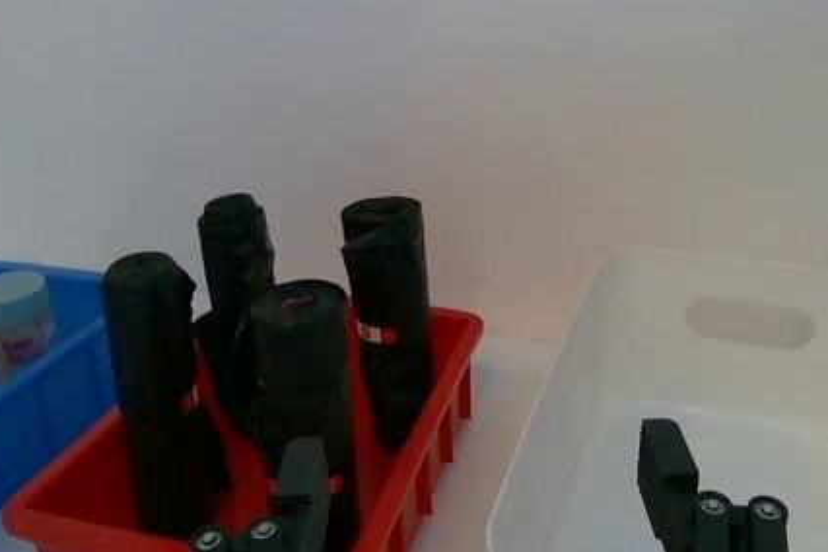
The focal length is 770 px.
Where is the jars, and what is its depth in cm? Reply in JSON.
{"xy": [8, 315], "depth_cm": 51.1}
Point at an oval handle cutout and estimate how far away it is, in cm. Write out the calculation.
Location: (751, 323)
Endpoints: (686, 311), (814, 333)
Apparent span = sqrt((814 - 686)**2 + (333 - 311)**2) = 130 px
Real span ~ 7.9 cm
Depth = focal length * real span / apparent span = 770 * 7.9 / 130 = 46.8 cm
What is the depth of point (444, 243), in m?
0.610
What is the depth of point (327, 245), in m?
0.642
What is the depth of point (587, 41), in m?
0.516
